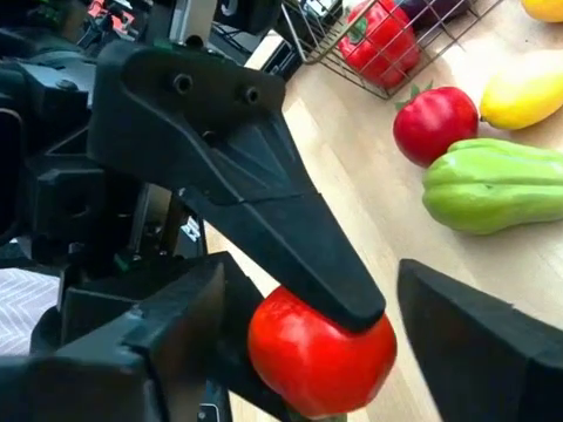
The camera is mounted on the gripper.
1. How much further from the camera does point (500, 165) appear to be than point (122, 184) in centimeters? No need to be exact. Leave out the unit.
14
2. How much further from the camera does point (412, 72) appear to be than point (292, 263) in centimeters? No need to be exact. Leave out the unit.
35
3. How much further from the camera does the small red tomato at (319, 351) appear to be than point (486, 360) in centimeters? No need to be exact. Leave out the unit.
2
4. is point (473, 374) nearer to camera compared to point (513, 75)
yes
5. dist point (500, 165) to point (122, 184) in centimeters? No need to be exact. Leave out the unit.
25
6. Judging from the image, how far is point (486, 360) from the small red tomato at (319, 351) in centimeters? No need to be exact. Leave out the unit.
3
